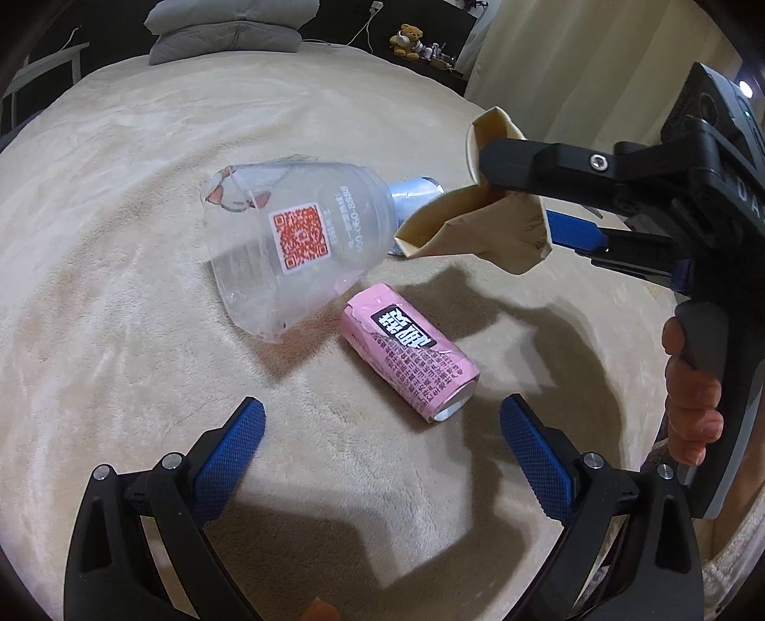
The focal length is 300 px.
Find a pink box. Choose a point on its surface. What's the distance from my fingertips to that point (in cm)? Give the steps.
Where the fingertips would meet: at (384, 396), depth ≈ 13.1 cm
Pink box: at (411, 356), depth ≈ 11.1 cm
Ahead = object depth - fingertip depth = 11.1 - 13.1 = -2.0 cm
Right of the fingertips ≈ 1.0 cm
Down from the fingertips ≈ -2.1 cm
Distance = √(ahead² + right² + down²) = √((-2.0)² + 1.0² + (-2.1)²) = 3.1 cm
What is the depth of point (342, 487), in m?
0.097
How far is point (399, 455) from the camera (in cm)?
11.0
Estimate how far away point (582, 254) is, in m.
0.145
